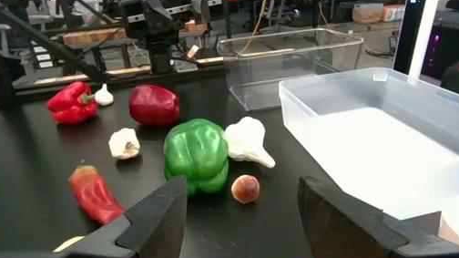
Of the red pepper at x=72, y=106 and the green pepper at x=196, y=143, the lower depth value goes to the green pepper.
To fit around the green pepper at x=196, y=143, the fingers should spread 6.5 cm.
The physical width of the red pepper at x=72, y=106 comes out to 7.5 cm.
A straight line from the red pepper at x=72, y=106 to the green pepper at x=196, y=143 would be 32.2 cm long.
